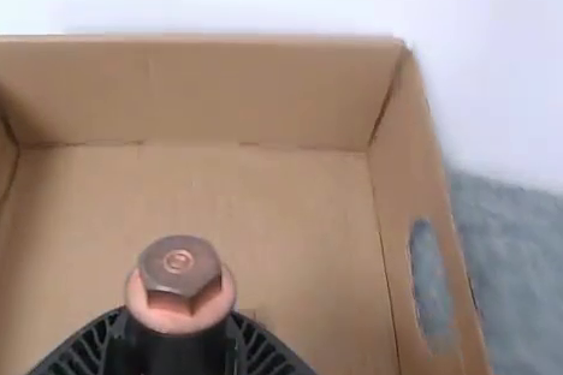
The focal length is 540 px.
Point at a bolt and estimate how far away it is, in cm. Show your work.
Location: (181, 267)
Edge pixels: (140, 275), (221, 275)
Apparent size = 221 - 140 = 81 px
Actual size ≈ 1.7 cm
Depth = focal length · actual size / apparent size = 540 · 1.7 / 81 = 11.3 cm
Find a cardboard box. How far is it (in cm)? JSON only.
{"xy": [288, 150], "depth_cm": 28.8}
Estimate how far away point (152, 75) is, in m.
0.256
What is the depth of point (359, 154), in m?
0.288
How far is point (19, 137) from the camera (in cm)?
29.2
